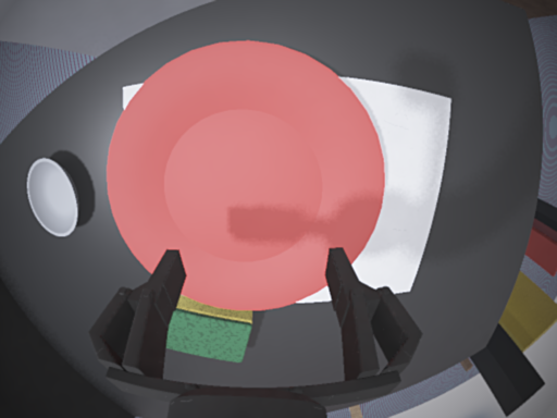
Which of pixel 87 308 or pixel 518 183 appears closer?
pixel 518 183

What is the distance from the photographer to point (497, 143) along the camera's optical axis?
0.605 ft

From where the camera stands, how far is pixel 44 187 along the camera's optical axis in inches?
6.70

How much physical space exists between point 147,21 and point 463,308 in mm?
1100

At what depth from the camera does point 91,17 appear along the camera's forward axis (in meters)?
0.382

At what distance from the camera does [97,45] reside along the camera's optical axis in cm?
54.0

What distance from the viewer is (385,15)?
0.463ft

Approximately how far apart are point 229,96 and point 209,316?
0.194 meters

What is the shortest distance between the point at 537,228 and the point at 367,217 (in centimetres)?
232.9

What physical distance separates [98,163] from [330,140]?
7.82 inches

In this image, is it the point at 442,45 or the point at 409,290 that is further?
the point at 409,290

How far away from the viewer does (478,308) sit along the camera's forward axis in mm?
286

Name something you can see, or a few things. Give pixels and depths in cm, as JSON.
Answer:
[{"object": "plate", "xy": [246, 173], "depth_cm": 18.3}, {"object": "sponge", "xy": [209, 330], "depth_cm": 21.7}, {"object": "bowl", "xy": [52, 197], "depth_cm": 17.7}]

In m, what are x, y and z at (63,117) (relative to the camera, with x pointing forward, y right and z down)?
(0.154, -0.200, -0.086)

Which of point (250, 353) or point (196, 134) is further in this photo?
point (250, 353)

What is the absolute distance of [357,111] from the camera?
0.513ft

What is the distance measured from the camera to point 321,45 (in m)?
0.152

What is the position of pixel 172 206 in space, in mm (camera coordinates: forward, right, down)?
(189, -88, -2)
